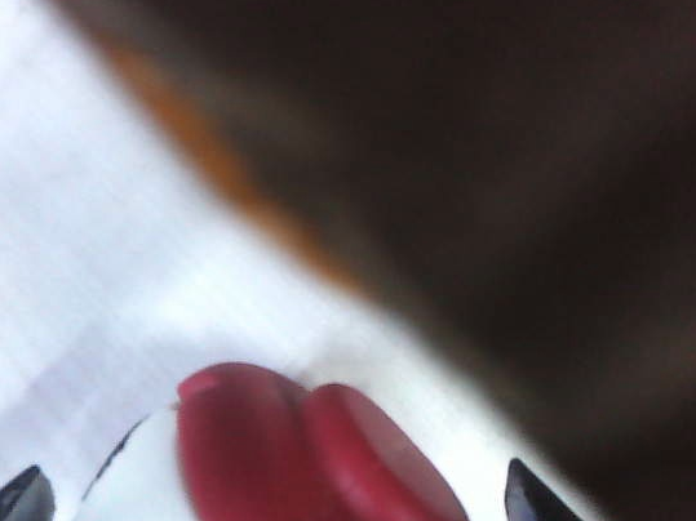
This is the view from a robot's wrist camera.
Is the red cap at pixel (305, 468) left or right of the gripper, and by how much?
0.4 cm right.

What's the camera depth reading for the red cap at pixel (305, 468)?
(A) 9.1 cm
(B) 17.0 cm
A

From the wrist camera's point of view, how high or low is the red cap at pixel (305, 468) relative to the gripper's aim?
0.4 cm up.

